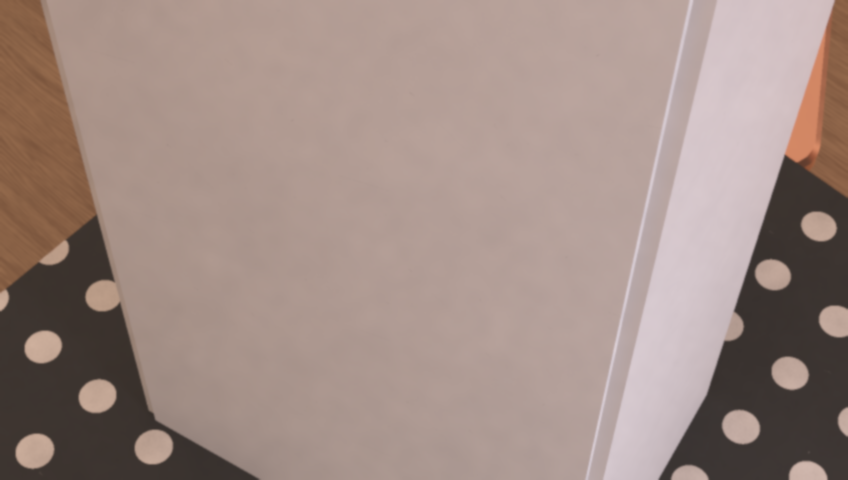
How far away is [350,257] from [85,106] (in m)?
0.152

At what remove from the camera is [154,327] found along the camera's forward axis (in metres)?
1.032

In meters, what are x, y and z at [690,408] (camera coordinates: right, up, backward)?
(0.168, -0.107, -1.116)

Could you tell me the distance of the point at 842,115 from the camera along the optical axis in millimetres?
2328

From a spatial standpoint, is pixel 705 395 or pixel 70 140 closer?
pixel 705 395

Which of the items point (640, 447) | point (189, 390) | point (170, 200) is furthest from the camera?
point (189, 390)

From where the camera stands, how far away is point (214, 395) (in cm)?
106.4

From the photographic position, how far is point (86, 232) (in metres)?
1.233

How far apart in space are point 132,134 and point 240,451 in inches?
12.66

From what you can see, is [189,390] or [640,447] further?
[189,390]

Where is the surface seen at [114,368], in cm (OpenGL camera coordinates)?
(-20.6, -8.6, -117.7)

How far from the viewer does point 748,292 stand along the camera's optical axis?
1.215 meters

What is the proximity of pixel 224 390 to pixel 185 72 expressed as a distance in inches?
12.46

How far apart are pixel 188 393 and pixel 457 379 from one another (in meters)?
0.273

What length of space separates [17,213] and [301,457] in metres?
1.255

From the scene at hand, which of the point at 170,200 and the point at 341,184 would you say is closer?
the point at 341,184

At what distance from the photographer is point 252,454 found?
110.8 cm

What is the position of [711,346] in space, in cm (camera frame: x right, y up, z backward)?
(17.2, -6.4, -105.5)

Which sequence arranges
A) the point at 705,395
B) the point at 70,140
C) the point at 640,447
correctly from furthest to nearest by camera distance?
the point at 70,140
the point at 705,395
the point at 640,447

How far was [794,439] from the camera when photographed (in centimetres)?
115.6

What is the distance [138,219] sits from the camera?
3.039ft

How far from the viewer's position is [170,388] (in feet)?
3.596

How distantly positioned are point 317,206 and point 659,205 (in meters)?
0.197
